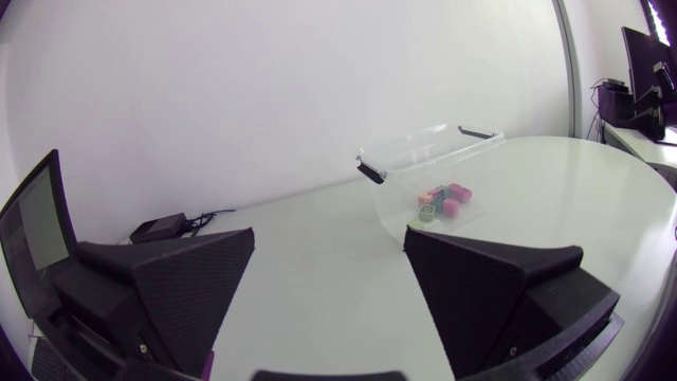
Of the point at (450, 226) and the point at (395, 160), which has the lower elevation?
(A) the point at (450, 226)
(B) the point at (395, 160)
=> A
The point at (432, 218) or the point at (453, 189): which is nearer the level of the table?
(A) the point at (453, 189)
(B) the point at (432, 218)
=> B
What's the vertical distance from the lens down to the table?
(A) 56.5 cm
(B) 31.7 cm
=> B
